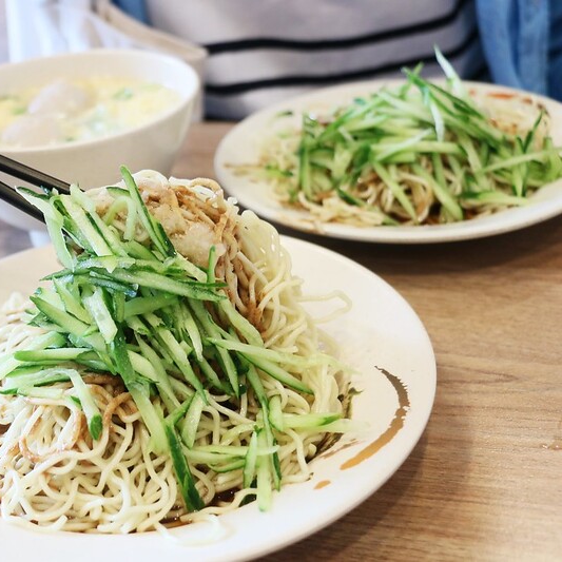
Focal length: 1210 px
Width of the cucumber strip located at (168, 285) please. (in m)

0.006 metres

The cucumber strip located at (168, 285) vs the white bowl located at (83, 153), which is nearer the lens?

the cucumber strip

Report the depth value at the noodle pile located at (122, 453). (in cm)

48.0 centimetres

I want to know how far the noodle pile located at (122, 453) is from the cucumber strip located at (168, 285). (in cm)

6.9 centimetres

